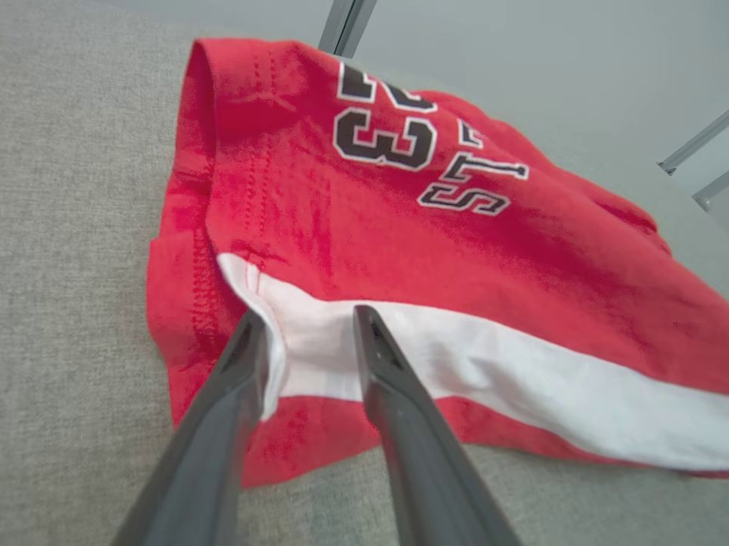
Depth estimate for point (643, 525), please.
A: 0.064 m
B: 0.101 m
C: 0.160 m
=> C
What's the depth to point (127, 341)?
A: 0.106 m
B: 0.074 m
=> A
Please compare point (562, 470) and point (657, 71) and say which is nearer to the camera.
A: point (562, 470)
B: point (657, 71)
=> A
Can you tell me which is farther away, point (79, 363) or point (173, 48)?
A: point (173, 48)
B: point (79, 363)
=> A
